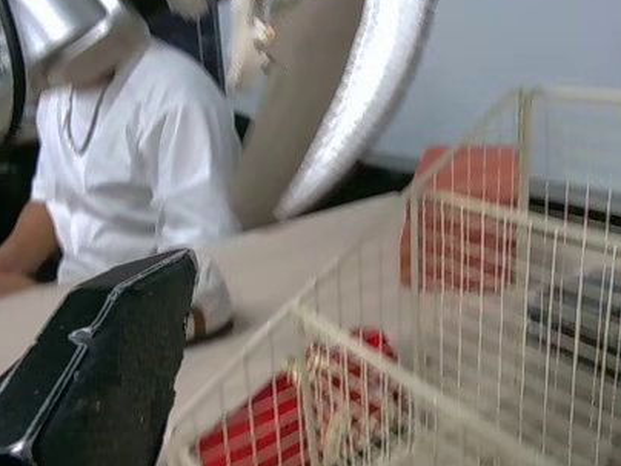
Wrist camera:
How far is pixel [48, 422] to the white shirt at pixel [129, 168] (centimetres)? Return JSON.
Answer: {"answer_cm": 92.4}
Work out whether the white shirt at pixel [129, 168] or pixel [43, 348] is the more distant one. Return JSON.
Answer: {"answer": "white shirt at pixel [129, 168]"}
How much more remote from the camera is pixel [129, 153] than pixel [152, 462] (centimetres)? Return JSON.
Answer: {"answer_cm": 85.8}
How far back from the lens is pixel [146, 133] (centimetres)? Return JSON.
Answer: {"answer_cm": 92.3}
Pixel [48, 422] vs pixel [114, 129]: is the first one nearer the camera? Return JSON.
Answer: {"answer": true}
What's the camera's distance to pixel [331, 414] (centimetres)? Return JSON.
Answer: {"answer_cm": 31.9}
